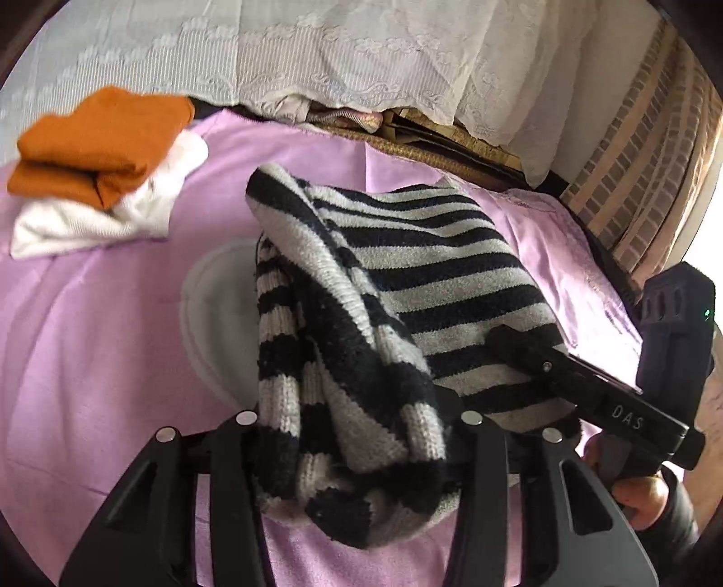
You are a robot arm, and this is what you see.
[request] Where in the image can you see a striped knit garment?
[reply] column 407, row 307
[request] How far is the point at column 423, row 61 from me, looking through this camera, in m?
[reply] 0.395m
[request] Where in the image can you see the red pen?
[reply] I don't see any red pen in this image.
